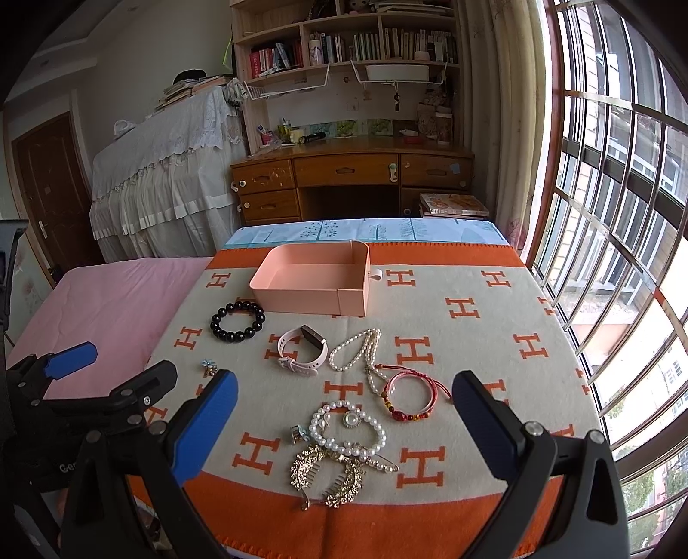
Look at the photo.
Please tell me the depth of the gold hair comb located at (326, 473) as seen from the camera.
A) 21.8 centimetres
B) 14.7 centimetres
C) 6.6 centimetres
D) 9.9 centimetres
A
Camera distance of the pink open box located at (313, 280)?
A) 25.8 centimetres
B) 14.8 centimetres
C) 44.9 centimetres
C
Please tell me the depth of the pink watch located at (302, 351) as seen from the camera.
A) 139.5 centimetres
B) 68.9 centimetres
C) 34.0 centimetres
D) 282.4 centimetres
C
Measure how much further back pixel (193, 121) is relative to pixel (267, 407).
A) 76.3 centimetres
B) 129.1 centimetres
A
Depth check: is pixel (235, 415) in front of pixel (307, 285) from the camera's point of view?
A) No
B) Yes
B
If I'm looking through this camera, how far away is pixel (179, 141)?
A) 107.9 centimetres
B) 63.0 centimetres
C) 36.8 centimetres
A
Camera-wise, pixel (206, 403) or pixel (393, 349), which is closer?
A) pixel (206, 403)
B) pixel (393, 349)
A
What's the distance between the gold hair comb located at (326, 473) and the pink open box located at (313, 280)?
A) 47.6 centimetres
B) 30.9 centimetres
B
